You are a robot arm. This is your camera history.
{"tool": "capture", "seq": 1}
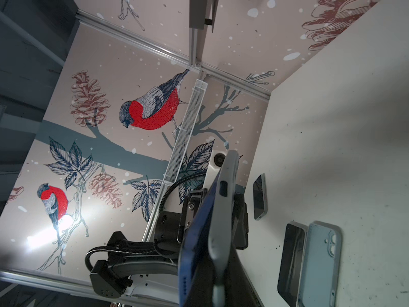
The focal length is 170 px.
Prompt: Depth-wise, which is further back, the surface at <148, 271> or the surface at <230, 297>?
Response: the surface at <148, 271>

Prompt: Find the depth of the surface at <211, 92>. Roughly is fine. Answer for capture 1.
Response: 87 centimetres

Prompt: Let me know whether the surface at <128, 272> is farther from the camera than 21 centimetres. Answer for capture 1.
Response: yep

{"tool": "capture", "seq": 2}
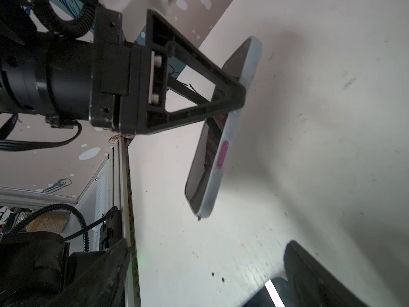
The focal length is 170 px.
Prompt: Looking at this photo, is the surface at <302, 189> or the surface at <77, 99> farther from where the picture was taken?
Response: the surface at <302, 189>

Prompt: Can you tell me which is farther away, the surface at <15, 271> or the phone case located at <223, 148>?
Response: the surface at <15, 271>

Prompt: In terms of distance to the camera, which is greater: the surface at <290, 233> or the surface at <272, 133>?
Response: the surface at <272, 133>

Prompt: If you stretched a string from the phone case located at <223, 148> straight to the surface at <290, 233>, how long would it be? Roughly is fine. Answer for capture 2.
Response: 9 centimetres

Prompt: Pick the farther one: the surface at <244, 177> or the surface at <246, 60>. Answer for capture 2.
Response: the surface at <244, 177>

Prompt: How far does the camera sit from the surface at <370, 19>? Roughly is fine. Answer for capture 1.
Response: 35 centimetres

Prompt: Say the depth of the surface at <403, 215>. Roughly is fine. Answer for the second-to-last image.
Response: 21 centimetres

